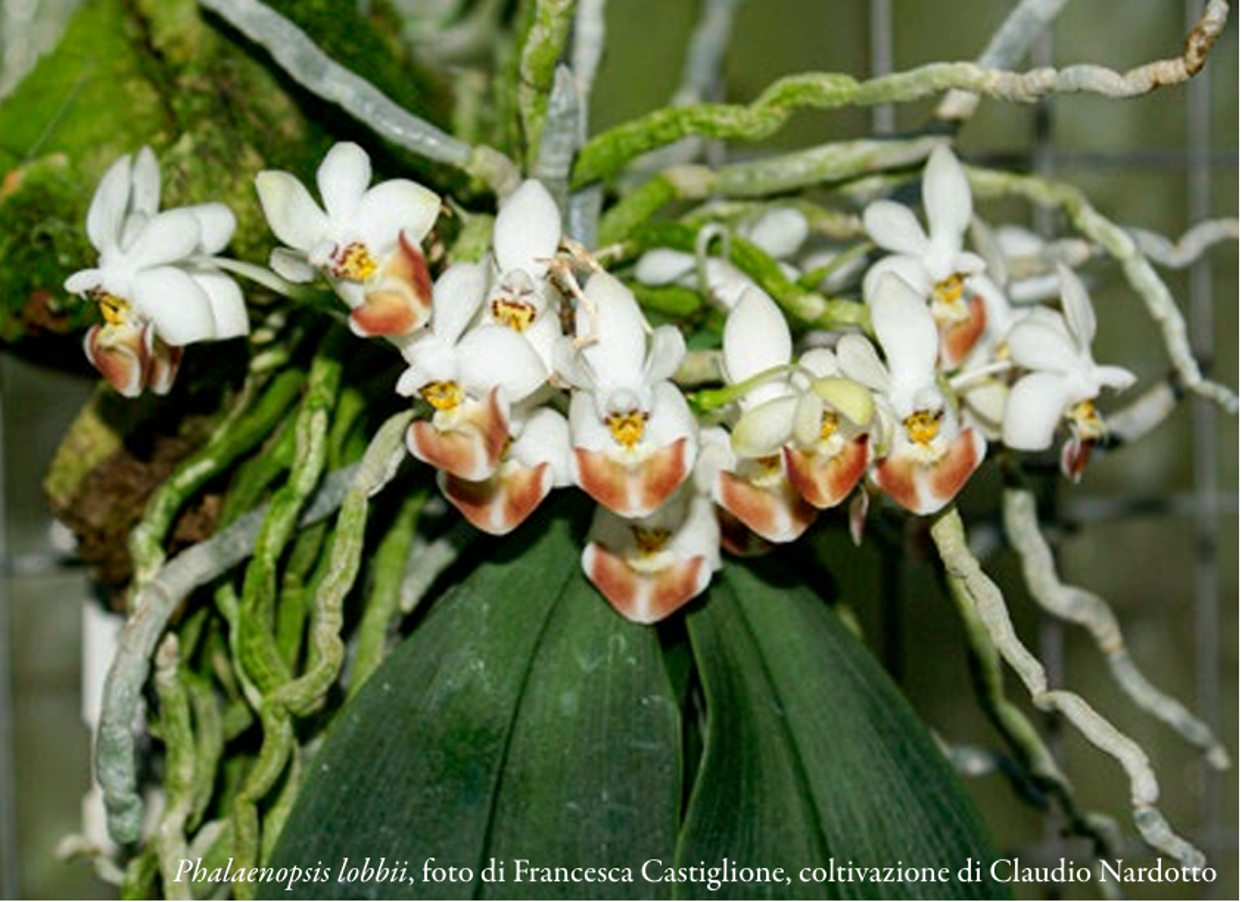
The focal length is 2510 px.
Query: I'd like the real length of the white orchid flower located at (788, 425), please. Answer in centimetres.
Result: 2.0 cm
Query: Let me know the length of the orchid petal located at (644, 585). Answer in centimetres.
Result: 1.1 cm
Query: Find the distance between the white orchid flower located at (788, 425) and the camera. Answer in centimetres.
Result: 20.0 cm
